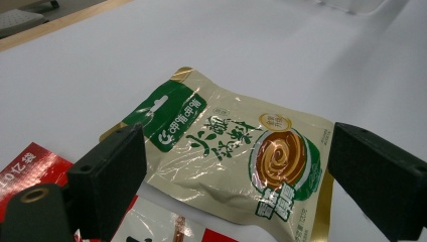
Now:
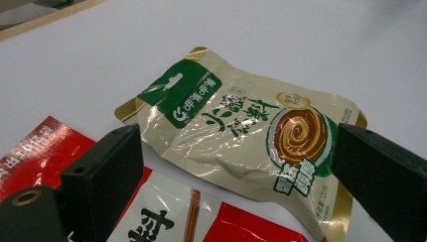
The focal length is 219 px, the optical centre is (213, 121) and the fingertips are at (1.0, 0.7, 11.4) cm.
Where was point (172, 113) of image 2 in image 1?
[157, 137]
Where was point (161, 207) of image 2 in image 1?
[146, 234]
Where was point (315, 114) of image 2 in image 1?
[296, 136]
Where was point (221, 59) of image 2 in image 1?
[206, 80]
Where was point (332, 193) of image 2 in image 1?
[311, 216]
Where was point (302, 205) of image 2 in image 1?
[282, 229]
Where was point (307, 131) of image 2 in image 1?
[288, 154]
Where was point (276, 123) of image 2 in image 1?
[258, 146]
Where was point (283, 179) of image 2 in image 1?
[264, 205]
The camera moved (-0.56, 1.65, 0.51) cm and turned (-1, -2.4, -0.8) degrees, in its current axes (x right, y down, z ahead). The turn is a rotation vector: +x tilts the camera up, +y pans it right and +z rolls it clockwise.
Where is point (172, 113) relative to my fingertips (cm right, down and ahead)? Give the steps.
Same point in image 1: (157, 137)
Lens distortion: small
Corrected for the turn = (157, 137) rotated by (1, 2.4, 0.8) degrees = (167, 132)
Parallax in y = 132 - 113 = 19 px
Pixels from centre = 132 - 121 = 11 px
Depth = (focal length × move down - pixels from centre × move ahead) / parallax = (219 × 1.65 - 11 × 0.51) / 19 = (361.35 - 5.61) / 19 = 355.74 / 19 = 18.7 cm
Right of the camera = (x - centre x) × depth / focal length = (172 - 213) × 18.7 / 219 = -3.5 cm
Down from the camera = (y - centre y) × depth / focal length = (113 - 121) × 18.7 / 219 = -0.7 cm
Offset = (right, down, depth) - fingertips = (-3.5, -0.7, 18.7) - (1.0, 0.7, 11.4) = (-4.5, -1.4, 7.3) cm
Would the fingertips close on that exact spot? no
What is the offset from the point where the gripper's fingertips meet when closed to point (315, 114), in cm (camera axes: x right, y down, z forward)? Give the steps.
Same point in image 1: (296, 136)
Lens distortion: small
Corrected for the turn = (296, 136) rotated by (1, 2.4, 0.8) degrees = (306, 134)
Parallax in y = 134 - 114 = 20 px
Pixels from centre = 134 - 121 = 13 px
Depth = (focal length × move down - pixels from centre × move ahead) / parallax = (219 × 1.65 - 13 × 0.51) / 20 = (361.35 - 6.63) / 20 = 354.72 / 20 = 17.7 cm
Right of the camera = (x - centre x) × depth / focal length = (315 - 213) × 17.7 / 219 = 8.2 cm
Down from the camera = (y - centre y) × depth / focal length = (114 - 121) × 17.7 / 219 = -0.6 cm
Offset = (right, down, depth) - fingertips = (8.2, -0.6, 17.7) - (1.0, 0.7, 11.4) = (7.2, -1.3, 6.3) cm
Would the fingertips close on that exact spot? no
